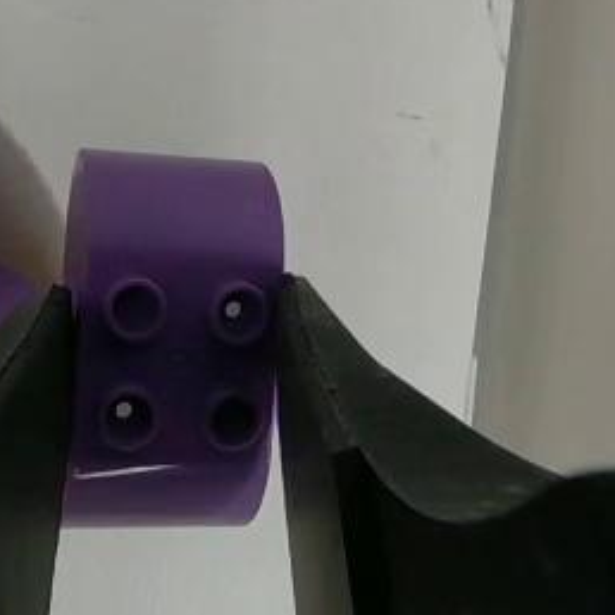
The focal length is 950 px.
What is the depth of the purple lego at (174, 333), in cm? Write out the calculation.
Physical size: about 5.8 cm
Opposite edges: (174, 158), (174, 523)
Apparent size = 523 - 158 = 365 px
Distance = focal length * physical size / apparent size = 950 * 5.8 / 365 = 15.1 cm
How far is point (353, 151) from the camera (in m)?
0.411
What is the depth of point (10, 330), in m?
0.122
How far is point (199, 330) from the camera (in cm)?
14.3
